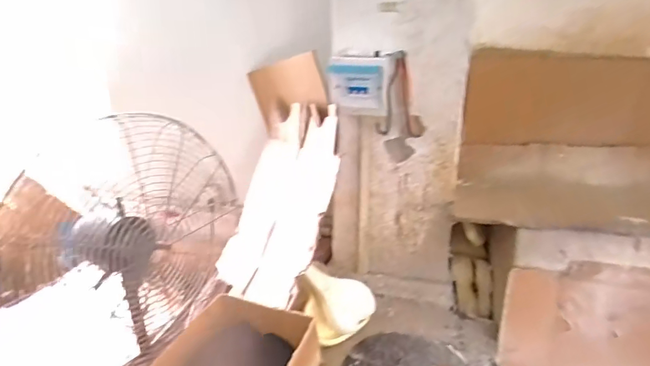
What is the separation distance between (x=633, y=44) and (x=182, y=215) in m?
1.434

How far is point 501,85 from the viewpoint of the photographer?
134.2 centimetres

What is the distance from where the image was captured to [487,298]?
1.187 metres

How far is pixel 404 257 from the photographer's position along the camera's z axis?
1.211 metres

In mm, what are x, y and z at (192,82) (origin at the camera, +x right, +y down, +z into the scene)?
(-677, -513, 2096)

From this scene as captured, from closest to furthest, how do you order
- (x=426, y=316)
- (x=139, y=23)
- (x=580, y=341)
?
(x=580, y=341) → (x=426, y=316) → (x=139, y=23)

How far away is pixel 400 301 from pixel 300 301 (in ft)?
1.060

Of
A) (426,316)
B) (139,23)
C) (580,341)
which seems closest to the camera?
(580,341)

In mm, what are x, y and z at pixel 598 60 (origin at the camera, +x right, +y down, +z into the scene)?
(824, -368, 1238)

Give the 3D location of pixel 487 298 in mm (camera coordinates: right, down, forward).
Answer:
(470, 332, 1187)

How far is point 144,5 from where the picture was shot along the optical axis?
6.488 feet

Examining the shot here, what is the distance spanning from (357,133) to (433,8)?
0.357 metres

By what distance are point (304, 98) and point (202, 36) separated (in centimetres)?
107.1

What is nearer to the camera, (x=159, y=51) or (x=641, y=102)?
(x=641, y=102)

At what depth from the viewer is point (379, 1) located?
3.265ft

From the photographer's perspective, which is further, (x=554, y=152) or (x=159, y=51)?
(x=159, y=51)

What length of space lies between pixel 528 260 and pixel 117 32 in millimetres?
2014

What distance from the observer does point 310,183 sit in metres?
1.080

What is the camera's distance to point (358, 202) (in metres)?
1.194

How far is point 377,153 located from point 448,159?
0.189m

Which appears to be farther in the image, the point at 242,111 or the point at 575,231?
the point at 242,111

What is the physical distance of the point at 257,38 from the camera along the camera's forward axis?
1.953 m

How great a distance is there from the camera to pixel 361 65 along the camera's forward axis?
3.214ft
